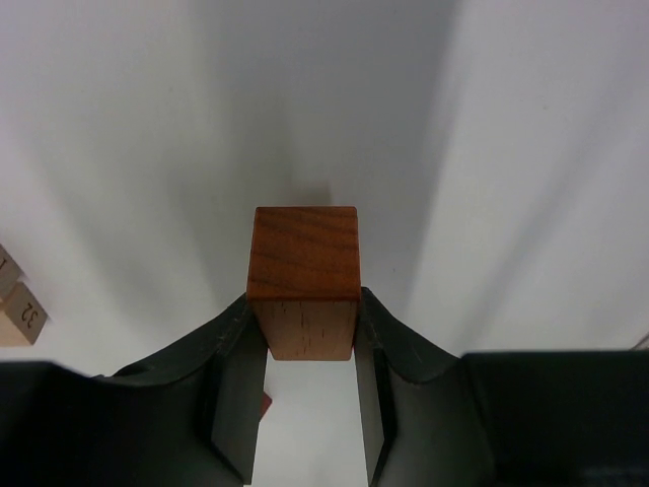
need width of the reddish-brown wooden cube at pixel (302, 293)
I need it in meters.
0.029 meters.
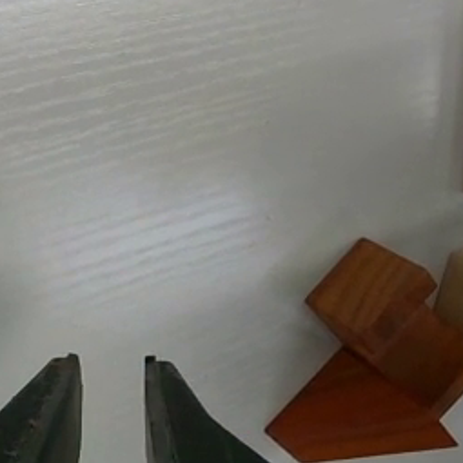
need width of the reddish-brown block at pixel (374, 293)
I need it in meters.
0.030 meters.
